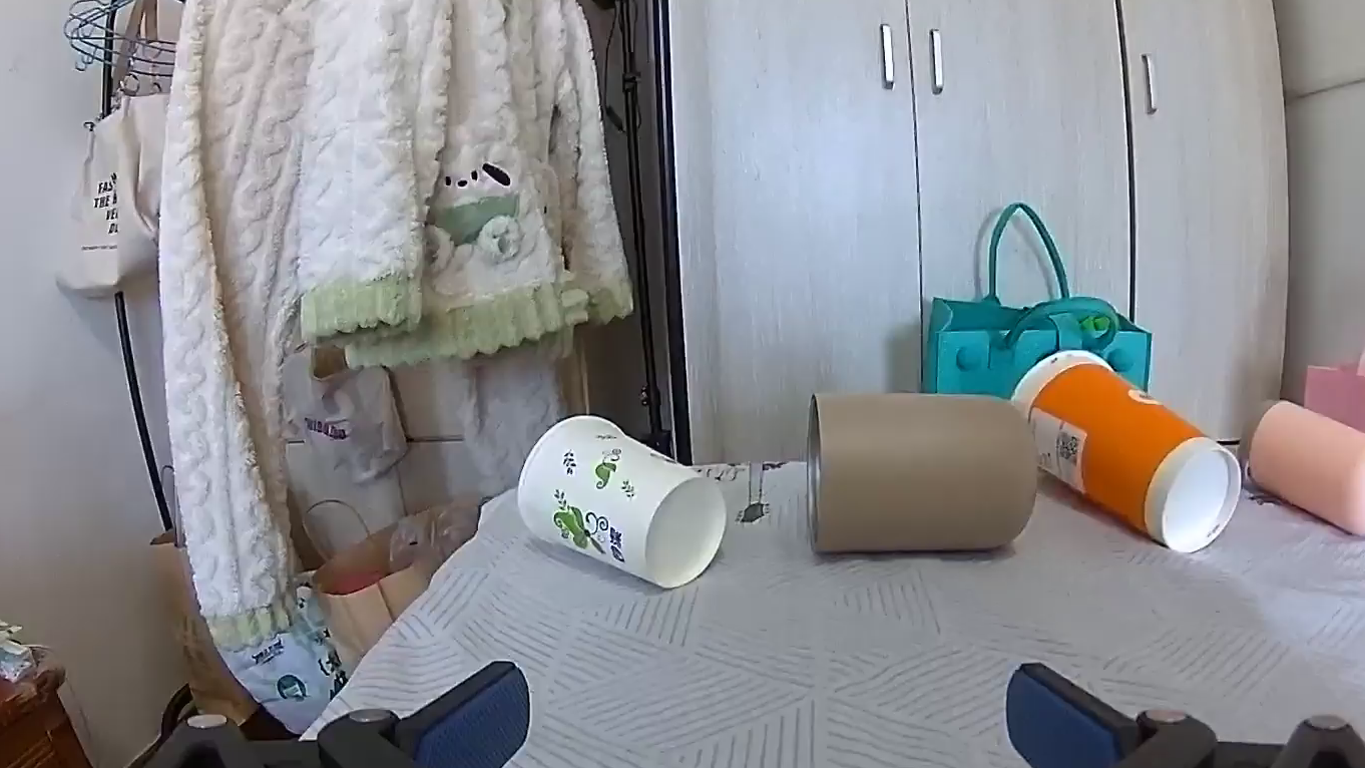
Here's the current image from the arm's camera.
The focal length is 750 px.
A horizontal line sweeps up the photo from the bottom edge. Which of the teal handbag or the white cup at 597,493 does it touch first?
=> the white cup
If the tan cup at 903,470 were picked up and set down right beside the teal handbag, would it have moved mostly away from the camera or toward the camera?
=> away from the camera
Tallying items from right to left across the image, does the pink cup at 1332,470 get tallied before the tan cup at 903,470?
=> yes
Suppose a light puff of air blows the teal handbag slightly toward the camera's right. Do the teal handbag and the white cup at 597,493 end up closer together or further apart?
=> further apart
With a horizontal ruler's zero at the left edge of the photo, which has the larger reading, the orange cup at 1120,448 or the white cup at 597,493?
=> the orange cup
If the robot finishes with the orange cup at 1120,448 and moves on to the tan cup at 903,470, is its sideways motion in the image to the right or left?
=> left
